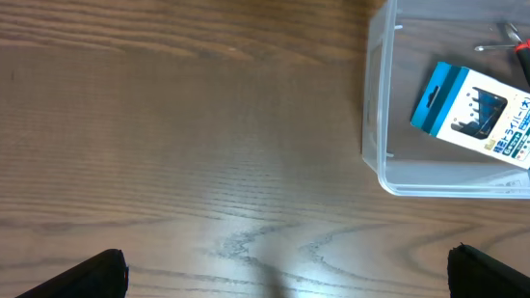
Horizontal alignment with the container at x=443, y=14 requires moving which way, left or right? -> Right
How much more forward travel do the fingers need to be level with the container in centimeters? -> 30.6 cm
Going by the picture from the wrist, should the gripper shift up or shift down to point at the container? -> Up
